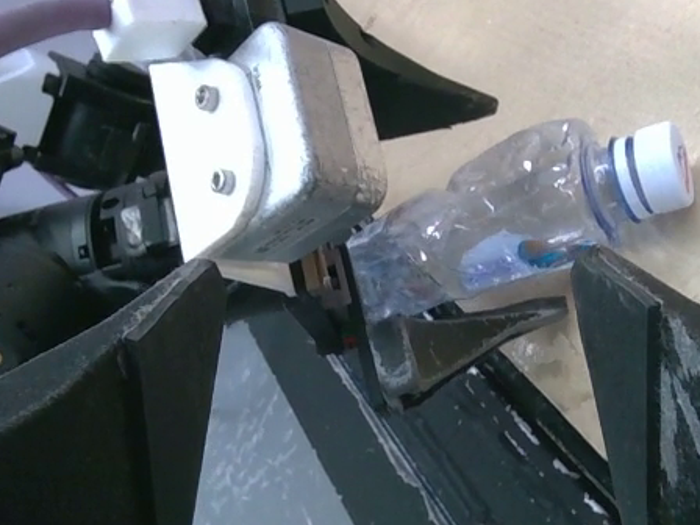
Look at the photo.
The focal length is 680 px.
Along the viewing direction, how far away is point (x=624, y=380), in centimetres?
Around 11.0 cm

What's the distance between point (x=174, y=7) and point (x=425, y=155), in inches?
Around 11.0 in

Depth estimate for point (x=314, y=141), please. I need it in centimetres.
Around 14.4 cm

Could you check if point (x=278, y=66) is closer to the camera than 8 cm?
No

